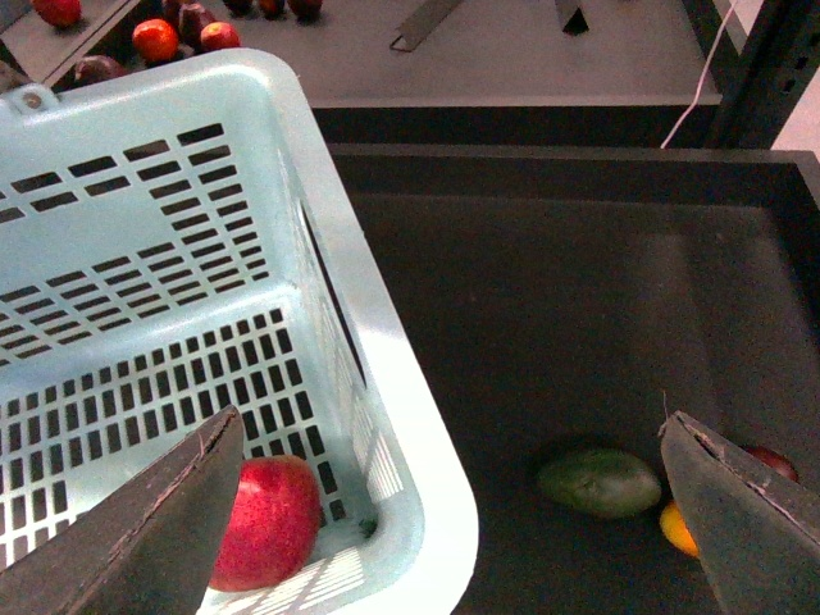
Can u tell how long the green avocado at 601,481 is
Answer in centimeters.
9.9 cm
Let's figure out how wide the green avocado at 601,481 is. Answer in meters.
0.058 m
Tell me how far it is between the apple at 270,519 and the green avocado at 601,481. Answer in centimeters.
28.1 cm
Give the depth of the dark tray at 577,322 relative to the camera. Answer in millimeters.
587 mm
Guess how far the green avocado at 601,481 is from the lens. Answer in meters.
0.426 m
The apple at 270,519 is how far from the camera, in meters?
0.277 m
